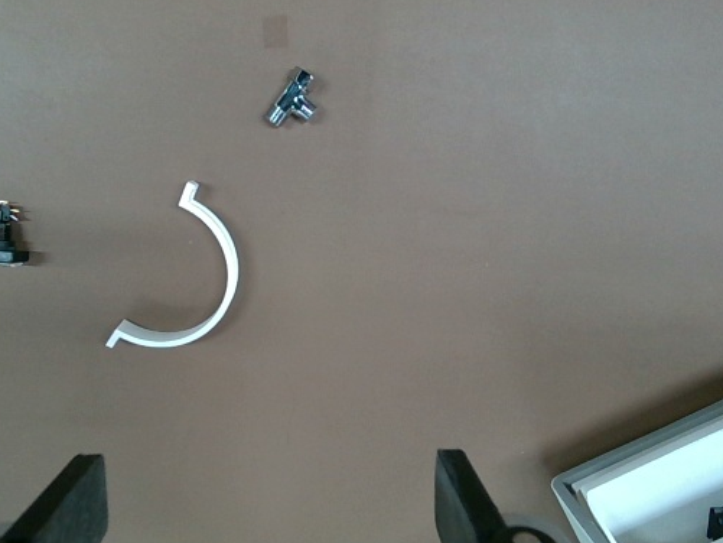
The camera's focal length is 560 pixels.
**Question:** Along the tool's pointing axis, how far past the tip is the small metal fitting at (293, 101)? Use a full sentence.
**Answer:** The approach depth from the fingertips to the small metal fitting at (293, 101) is about 0.387 metres.

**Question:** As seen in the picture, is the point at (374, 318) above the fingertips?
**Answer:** Yes.

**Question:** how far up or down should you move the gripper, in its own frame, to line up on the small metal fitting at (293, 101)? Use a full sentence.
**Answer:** In the gripper's own frame, the vertical correction needed to align with the small metal fitting at (293, 101) is 0.174 metres up.

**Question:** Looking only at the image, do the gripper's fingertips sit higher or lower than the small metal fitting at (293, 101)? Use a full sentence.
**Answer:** In the image, the gripper's fingertips appear lower than the small metal fitting at (293, 101).

